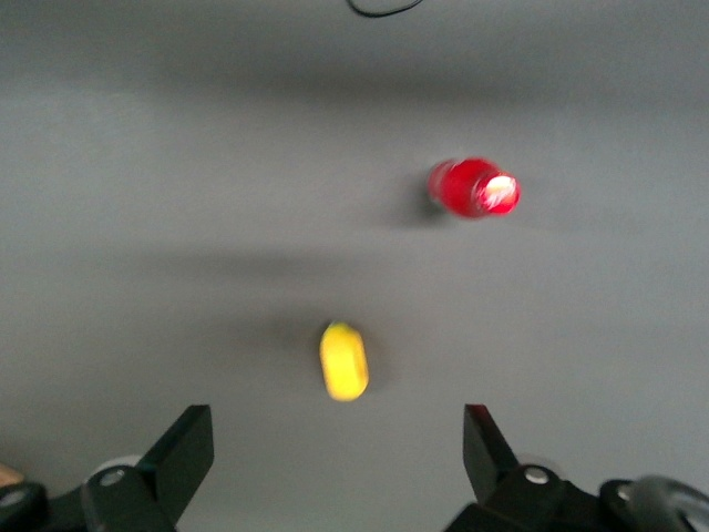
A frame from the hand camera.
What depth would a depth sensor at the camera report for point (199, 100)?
roughly 441 mm
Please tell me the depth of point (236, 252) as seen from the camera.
roughly 475 mm
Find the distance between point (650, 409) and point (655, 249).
roughly 198 mm
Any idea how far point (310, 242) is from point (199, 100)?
roughly 187 mm
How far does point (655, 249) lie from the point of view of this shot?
roughly 470 mm
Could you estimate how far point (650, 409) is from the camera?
roughly 512 mm
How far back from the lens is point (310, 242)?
roughly 472 mm
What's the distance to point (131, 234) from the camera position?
roughly 471 mm
